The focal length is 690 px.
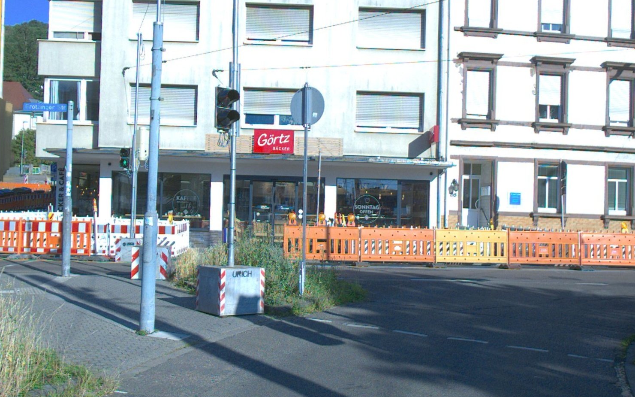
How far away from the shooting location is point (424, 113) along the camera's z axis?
1022 inches

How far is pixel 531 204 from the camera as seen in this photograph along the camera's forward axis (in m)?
26.6

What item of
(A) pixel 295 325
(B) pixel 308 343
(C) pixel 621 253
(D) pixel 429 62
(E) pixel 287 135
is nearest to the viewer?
(B) pixel 308 343

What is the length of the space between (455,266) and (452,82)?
908 centimetres

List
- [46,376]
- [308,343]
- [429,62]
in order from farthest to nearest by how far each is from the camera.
[429,62], [308,343], [46,376]

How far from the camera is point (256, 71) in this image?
25655 millimetres

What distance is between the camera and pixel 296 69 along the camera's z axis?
2571 centimetres

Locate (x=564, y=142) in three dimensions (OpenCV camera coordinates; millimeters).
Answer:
(9412, -2037, 26602)

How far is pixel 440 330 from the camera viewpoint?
8.97 metres

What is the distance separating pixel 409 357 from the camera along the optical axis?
717cm

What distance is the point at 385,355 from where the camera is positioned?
7221 mm

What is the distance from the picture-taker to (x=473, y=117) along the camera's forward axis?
86.8 feet

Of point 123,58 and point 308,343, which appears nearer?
point 308,343

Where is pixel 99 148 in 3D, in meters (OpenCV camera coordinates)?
(-8.26, -1.81, 26.06)

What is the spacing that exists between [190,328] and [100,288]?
435 centimetres

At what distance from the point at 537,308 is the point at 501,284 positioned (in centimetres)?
334

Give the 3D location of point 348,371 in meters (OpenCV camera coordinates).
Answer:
(0.29, 1.54, 6.45)

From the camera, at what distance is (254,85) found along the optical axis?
25689 mm

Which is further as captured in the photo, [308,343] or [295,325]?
[295,325]

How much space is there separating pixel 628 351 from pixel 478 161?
18900mm

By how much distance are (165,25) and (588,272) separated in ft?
47.1

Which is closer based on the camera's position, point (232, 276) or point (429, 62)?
point (232, 276)

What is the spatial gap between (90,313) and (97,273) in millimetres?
5772
